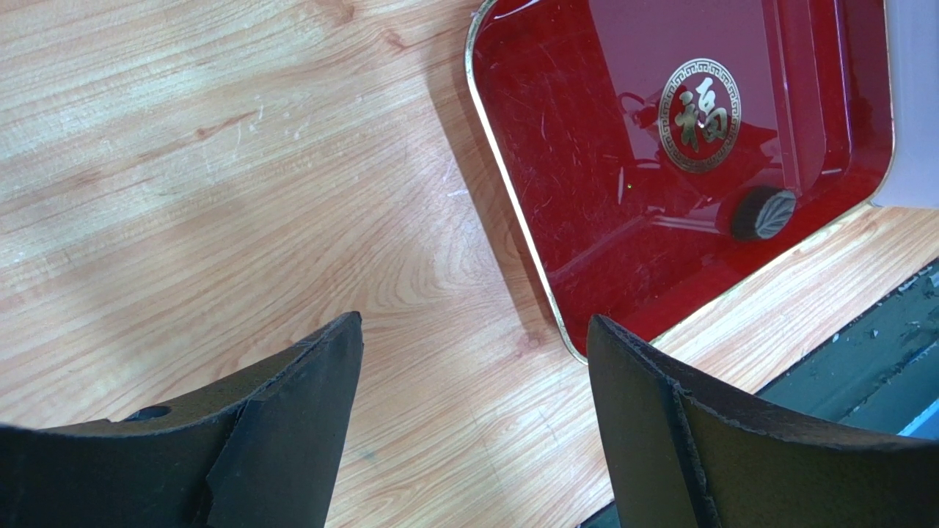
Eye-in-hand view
The gripper's remaining advance to be level with the red tray near (663, 105) is thirteen centimetres.
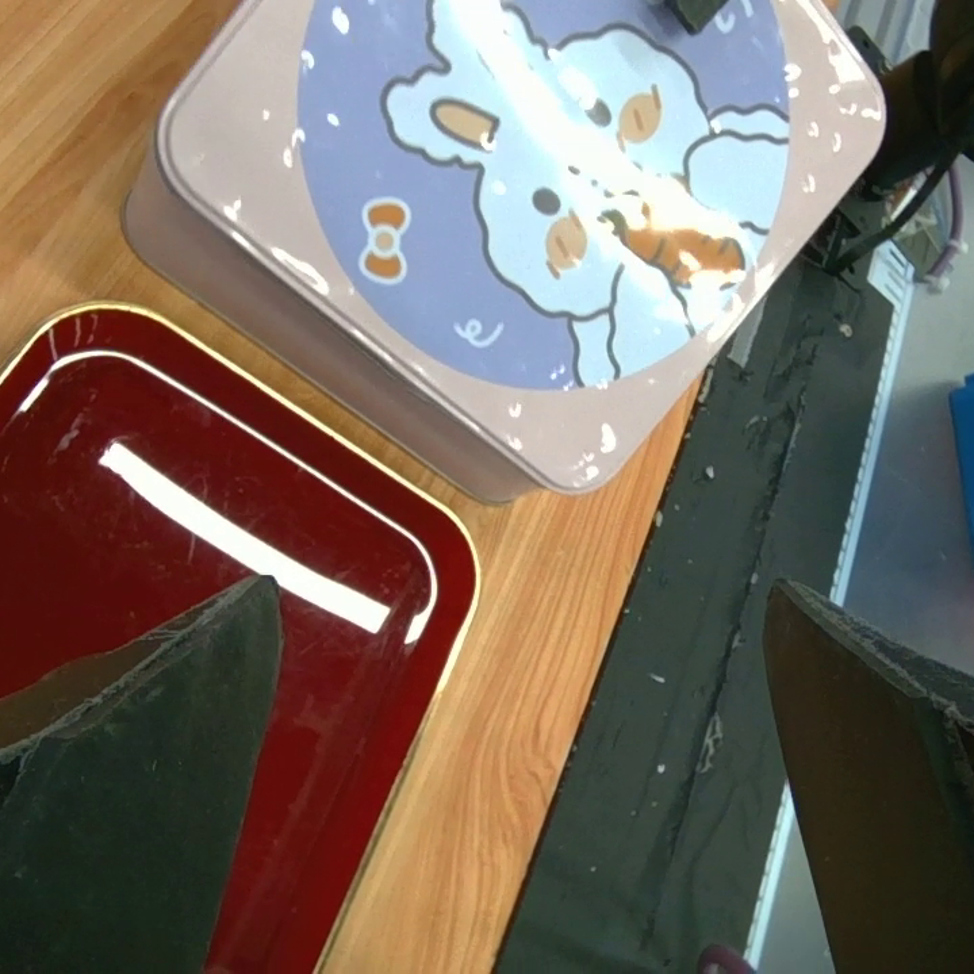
The gripper's remaining advance to be level with the glossy red tray near (131, 482) is ten centimetres.
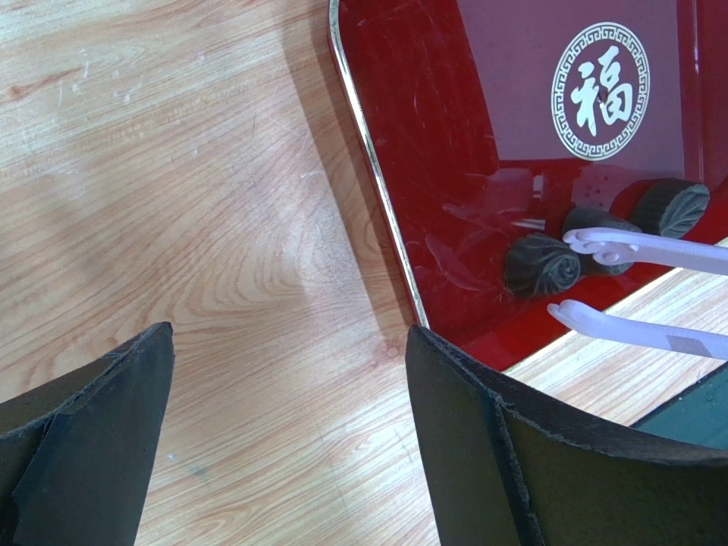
The gripper's remaining advance to be level with the red tray near (494, 146) is eight centimetres.
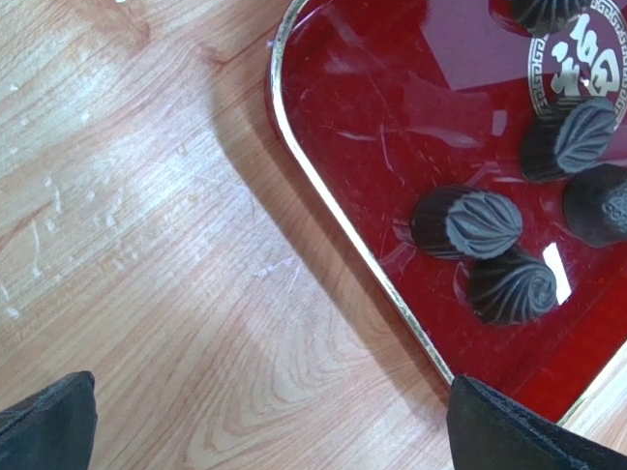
The gripper's remaining advance to be level with the chocolate near (611, 200) is nine centimetres.
